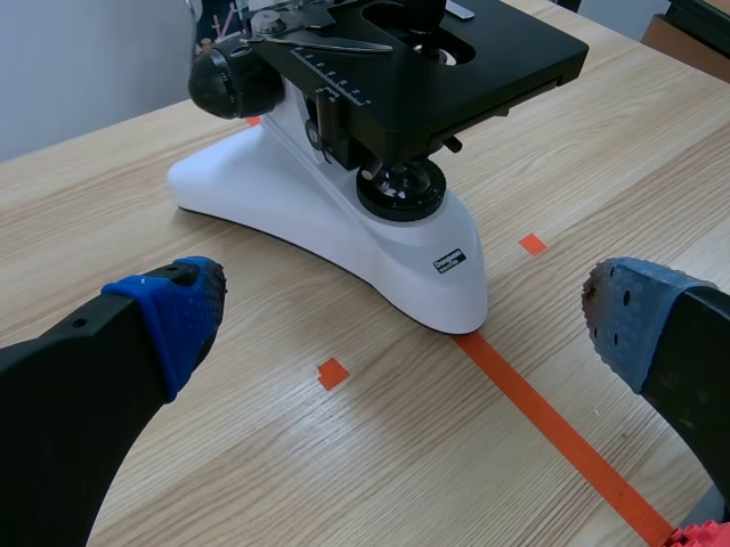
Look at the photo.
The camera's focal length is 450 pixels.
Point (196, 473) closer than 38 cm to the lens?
yes
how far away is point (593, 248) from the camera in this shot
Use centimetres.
39.9 cm
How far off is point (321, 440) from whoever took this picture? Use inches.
11.6 in
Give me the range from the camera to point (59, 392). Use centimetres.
6.7 cm
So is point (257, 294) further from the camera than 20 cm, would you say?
yes
